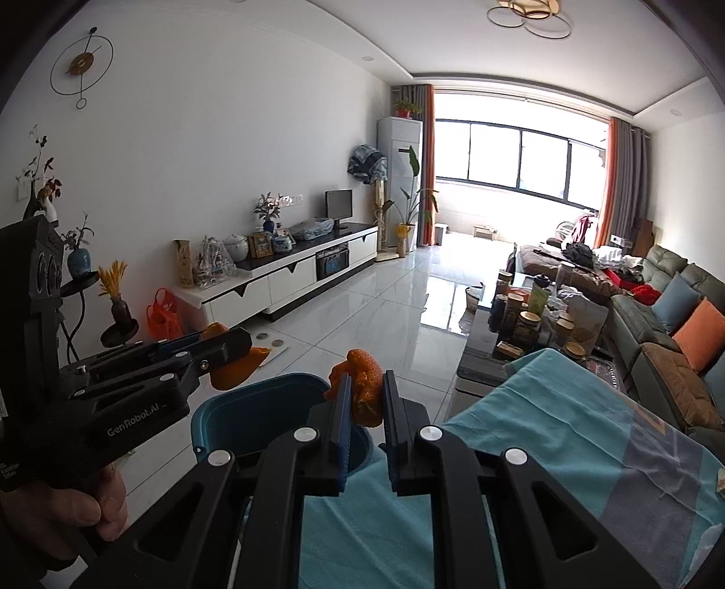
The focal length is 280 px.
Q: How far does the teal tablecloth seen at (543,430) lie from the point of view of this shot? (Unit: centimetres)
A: 22.8 centimeters
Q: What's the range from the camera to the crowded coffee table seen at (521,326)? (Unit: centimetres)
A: 90.9 centimeters
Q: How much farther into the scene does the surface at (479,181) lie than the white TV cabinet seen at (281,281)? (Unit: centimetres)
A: 241.3 centimeters
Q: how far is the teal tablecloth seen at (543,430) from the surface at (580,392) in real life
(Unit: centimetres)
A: 10.4 centimeters
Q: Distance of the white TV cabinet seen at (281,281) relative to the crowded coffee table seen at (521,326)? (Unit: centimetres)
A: 145.0 centimeters
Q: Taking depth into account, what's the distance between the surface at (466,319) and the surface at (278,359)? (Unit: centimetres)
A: 132.1 centimeters
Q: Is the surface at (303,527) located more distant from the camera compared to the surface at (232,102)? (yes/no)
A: No
